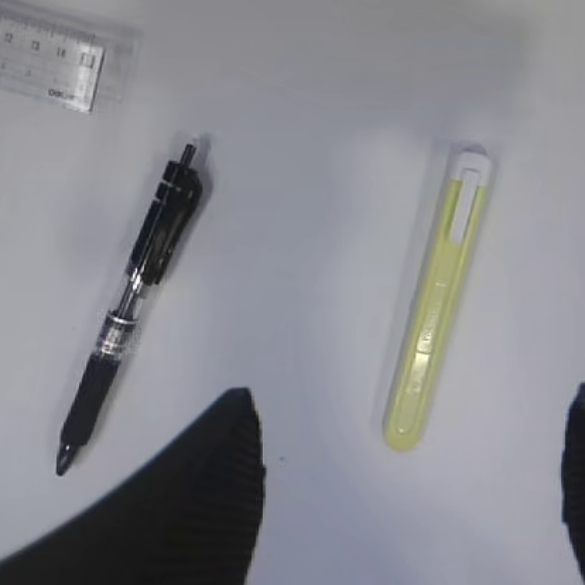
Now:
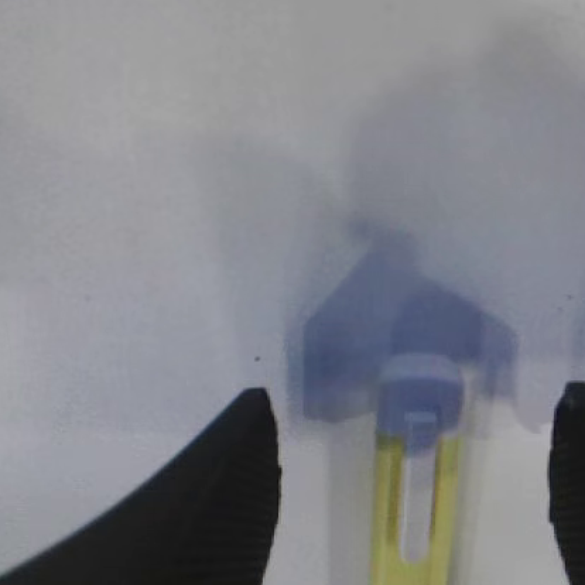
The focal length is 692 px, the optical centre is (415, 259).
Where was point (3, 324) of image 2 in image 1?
[292, 105]
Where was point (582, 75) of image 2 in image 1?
[560, 45]
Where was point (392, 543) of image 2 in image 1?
[445, 236]
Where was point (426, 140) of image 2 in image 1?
[494, 58]
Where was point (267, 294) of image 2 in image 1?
[412, 114]
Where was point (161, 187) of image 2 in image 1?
[381, 57]
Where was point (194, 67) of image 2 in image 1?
[409, 10]
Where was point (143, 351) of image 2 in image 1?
[350, 130]
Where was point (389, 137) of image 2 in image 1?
[479, 54]
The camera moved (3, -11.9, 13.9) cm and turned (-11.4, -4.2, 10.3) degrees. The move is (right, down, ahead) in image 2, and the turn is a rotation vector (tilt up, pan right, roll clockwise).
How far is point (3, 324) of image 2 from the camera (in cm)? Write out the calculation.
In image 1: (292, 105)
Lens distortion: small
With the camera's turn undone = (292, 105) rotated by (11.4, 4.2, -10.3) degrees = (298, -23)
Shift in y = -23 − 324 = -347 px
Pixels from centre = -23 − 259 = -282 px
Depth = (focal length × move down − pixels from centre × move ahead) ÷ shift = (692 × (-11.9) − (-282) × 13.9) ÷ (-347) = (-8234.8 − (-3919.8)) ÷ (-347) = -4315 ÷ (-347) = 12.4 cm
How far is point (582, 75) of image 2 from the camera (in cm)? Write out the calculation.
In image 1: (560, 45)
Lens distortion: small
With the camera's turn undone = (560, 45) rotated by (11.4, 4.2, -10.3) degrees = (571, -154)
Shift in y = -154 − 75 = -229 px
Pixels from centre = -154 − 259 = -413 px
Depth = (focal length × move down − pixels from centre × move ahead) ÷ shift = (692 × (-11.9) − (-413) × 13.9) ÷ (-229) = (-8234.8 − (-5740.7)) ÷ (-229) = -2494.1 ÷ (-229) = 10.9 cm
